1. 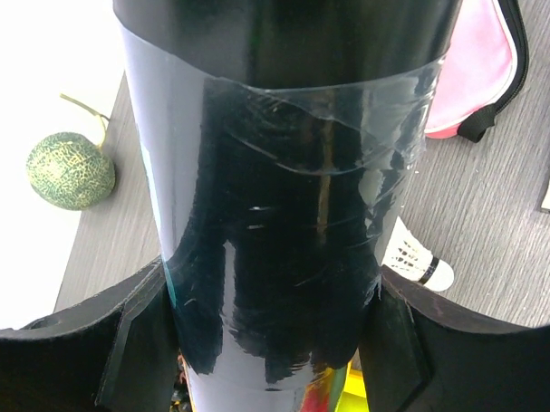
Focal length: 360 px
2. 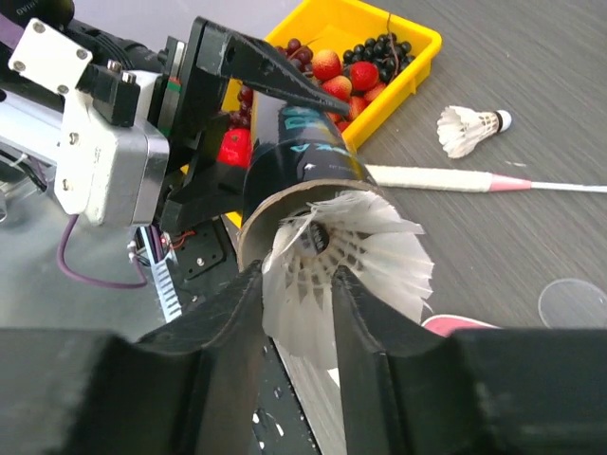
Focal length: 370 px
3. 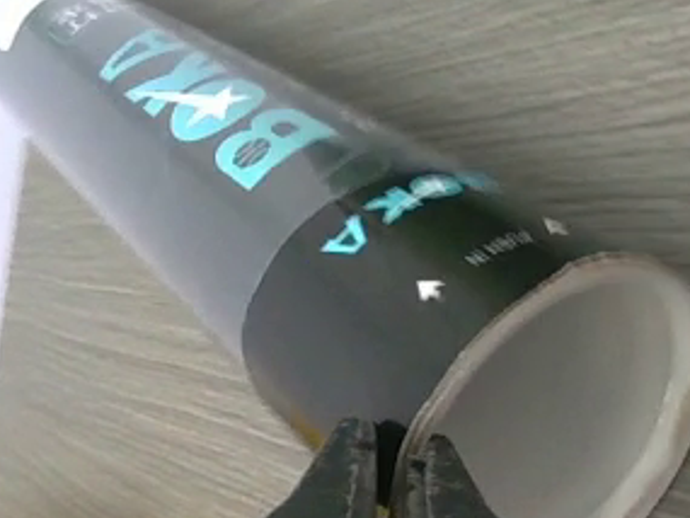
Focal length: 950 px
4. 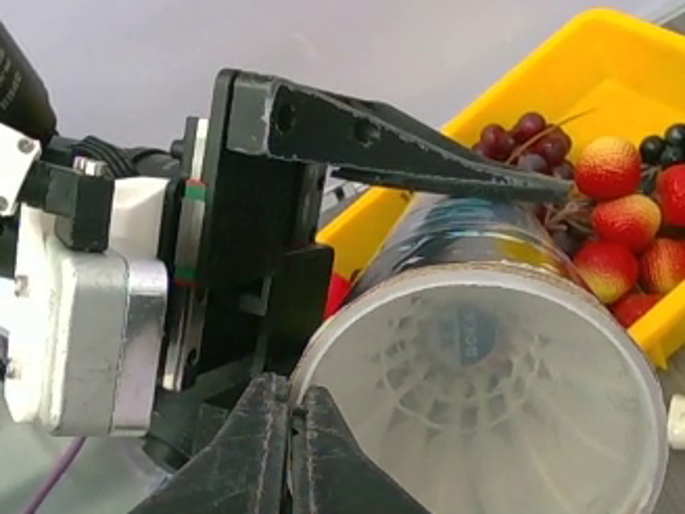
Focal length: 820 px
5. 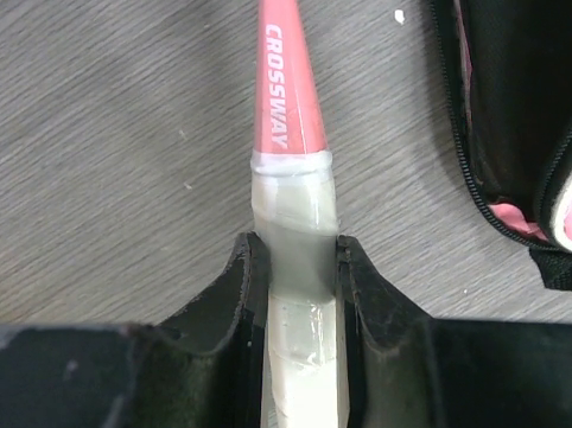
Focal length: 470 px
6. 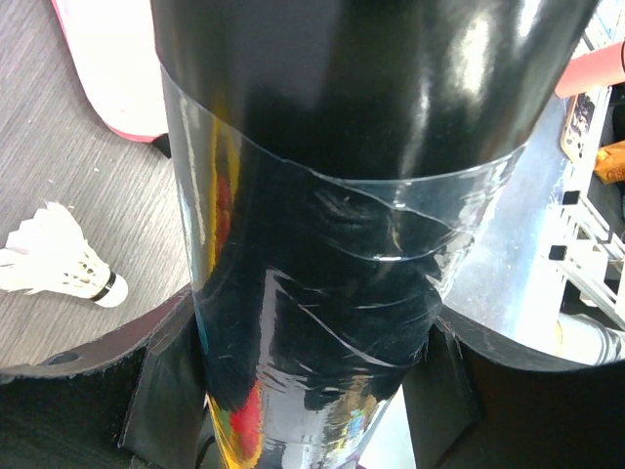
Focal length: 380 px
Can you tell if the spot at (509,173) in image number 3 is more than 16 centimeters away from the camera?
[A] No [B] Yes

[B] Yes

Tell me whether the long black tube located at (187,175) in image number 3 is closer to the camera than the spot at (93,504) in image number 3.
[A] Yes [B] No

[A] Yes

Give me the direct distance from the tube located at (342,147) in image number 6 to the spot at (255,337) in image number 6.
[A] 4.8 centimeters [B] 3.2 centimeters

[A] 4.8 centimeters

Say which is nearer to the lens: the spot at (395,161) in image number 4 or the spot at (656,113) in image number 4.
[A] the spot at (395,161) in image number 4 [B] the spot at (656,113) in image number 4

[A] the spot at (395,161) in image number 4

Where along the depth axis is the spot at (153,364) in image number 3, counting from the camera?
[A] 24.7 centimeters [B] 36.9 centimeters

[B] 36.9 centimeters

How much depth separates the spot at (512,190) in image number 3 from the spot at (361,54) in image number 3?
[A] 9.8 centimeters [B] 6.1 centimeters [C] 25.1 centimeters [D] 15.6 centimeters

[B] 6.1 centimeters

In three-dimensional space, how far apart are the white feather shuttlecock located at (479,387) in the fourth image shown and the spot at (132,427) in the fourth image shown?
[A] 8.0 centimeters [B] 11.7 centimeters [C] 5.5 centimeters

[A] 8.0 centimeters

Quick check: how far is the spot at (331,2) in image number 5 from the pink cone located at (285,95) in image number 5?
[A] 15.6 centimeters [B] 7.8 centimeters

[B] 7.8 centimeters

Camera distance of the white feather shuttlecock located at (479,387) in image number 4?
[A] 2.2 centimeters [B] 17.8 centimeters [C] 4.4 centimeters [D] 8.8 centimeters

[B] 17.8 centimeters

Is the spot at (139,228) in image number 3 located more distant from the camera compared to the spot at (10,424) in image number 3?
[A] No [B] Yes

[A] No

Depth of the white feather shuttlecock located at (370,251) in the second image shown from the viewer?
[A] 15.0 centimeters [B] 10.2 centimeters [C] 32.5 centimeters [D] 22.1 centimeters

[A] 15.0 centimeters

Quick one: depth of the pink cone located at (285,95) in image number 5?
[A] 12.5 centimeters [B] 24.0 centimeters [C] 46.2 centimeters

[A] 12.5 centimeters

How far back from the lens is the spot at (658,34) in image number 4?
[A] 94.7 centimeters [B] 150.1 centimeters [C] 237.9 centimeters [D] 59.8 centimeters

[D] 59.8 centimeters

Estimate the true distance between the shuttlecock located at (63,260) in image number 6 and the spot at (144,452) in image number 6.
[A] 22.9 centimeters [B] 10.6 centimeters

[A] 22.9 centimeters

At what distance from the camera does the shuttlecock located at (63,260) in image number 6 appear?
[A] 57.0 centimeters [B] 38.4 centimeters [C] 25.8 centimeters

[C] 25.8 centimeters

